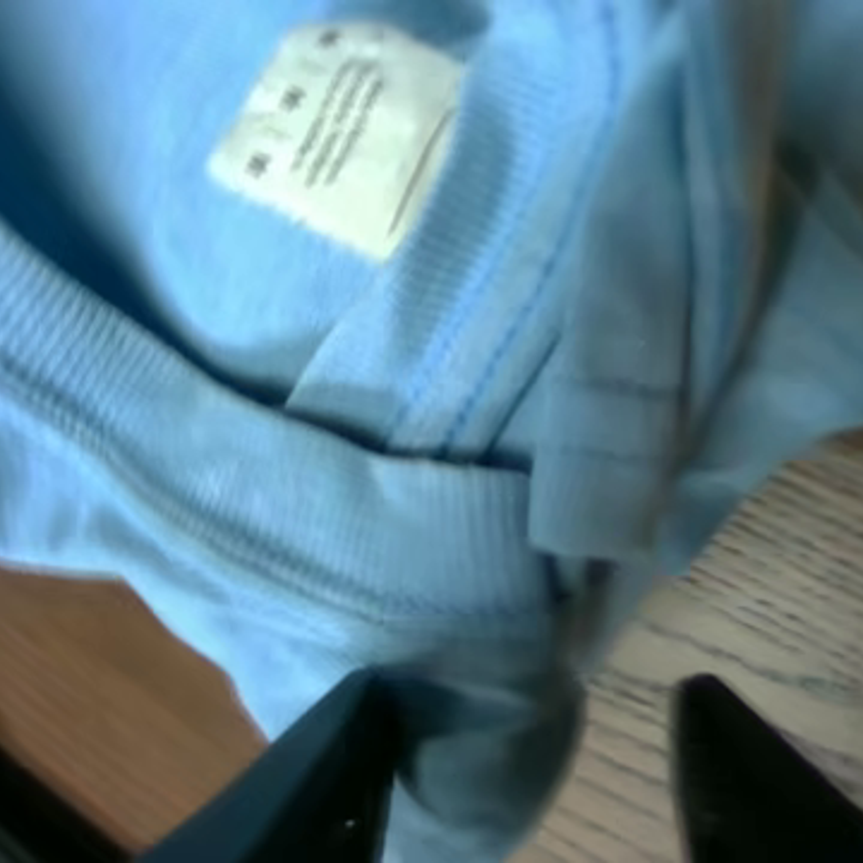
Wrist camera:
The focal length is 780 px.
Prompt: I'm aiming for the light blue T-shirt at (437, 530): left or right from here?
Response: I'd say left.

